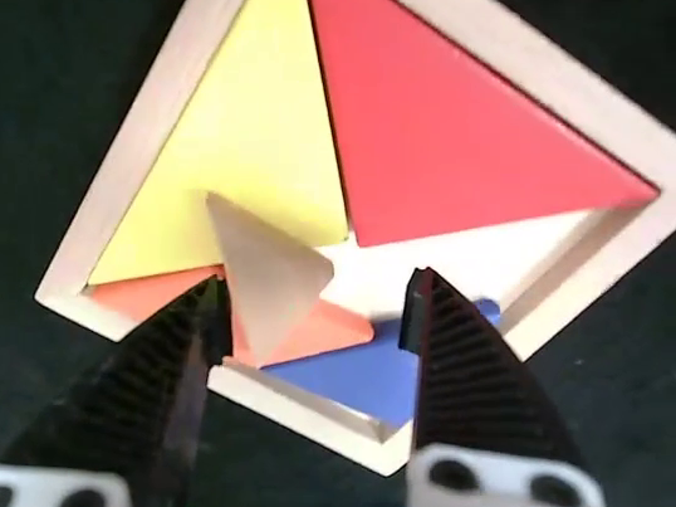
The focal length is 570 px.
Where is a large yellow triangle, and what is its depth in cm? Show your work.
Location: (240, 122)
Endpoints: (186, 105), (343, 194)
Span in the image = sqrt((343 - 186)^2 + (194 - 105)^2) = 180 px
Real span: about 4.3 cm
Distance = focal length * real span / span in the image = 570 * 4.3 / 180 = 13.6 cm
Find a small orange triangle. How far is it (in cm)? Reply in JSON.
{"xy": [312, 332], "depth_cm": 16.1}
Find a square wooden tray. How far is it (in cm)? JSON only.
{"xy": [156, 74], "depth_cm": 12.6}
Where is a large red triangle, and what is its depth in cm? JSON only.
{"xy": [429, 135], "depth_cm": 13.3}
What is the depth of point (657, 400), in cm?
20.0
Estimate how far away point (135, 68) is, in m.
0.13
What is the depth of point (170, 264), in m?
0.15
